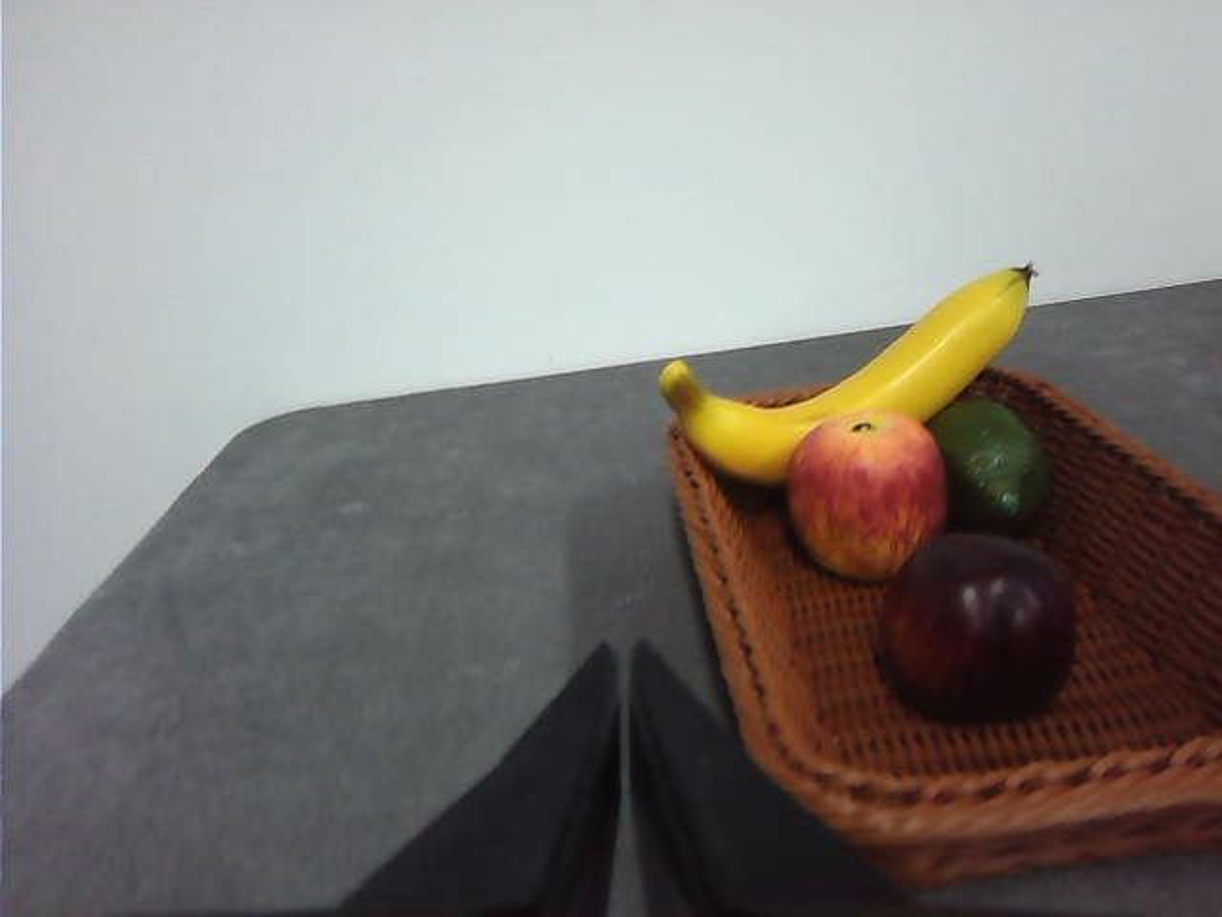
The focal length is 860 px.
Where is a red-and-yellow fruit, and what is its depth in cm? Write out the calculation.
Location: (869, 493)
Edges: (865, 413), (865, 581)
Apparent span = 581 − 413 = 168 px
Real span ≈ 7.4 cm
Depth = focal length × real span ÷ apparent span = 860 × 7.4 ÷ 168 = 37.9 cm
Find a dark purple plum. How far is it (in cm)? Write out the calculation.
Location: (974, 623)
Edges: (976, 533), (976, 721)
Apparent span = 721 − 533 = 188 px
Real span ≈ 6.4 cm
Depth = focal length × real span ÷ apparent span = 860 × 6.4 ÷ 188 = 29.3 cm
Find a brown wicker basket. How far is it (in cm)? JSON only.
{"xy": [1146, 518], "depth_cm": 34.5}
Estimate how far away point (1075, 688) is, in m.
0.317
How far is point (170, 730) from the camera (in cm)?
37.2
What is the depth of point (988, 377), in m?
0.462
